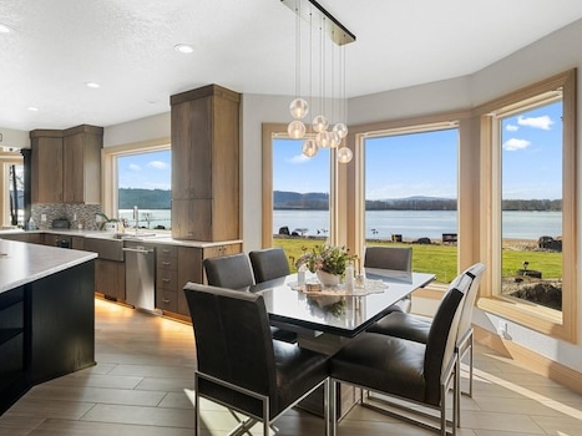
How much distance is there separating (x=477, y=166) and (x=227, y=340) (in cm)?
306

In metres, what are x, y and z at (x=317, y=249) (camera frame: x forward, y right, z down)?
(2.51, 0.17, 0.21)

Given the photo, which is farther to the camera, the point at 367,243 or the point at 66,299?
the point at 367,243

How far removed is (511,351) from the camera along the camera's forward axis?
3207 mm

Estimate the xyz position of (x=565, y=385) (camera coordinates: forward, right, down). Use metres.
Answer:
(2.73, 1.90, 1.17)

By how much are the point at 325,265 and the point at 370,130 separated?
235 centimetres

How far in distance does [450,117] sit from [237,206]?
2.40 metres

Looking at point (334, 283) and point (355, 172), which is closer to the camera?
point (334, 283)

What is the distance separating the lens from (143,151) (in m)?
5.45

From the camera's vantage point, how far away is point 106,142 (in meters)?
5.79

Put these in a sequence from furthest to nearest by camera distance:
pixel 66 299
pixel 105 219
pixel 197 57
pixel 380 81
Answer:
pixel 105 219, pixel 380 81, pixel 197 57, pixel 66 299

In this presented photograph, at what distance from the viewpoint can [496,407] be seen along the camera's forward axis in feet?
7.96

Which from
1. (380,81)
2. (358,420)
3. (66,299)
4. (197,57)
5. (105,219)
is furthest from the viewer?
(105,219)

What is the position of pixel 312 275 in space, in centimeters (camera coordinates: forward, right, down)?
(290, 16, 44)

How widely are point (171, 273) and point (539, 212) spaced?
3573mm

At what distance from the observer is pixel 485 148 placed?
3.61 meters

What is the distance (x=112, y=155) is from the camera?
5.83 meters

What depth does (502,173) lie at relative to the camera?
11.7 feet

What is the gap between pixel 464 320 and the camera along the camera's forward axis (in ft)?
7.16

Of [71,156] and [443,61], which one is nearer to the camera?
[443,61]

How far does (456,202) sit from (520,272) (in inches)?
34.4

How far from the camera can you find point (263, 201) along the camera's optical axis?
4.29 metres

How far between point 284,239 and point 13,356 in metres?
2.78
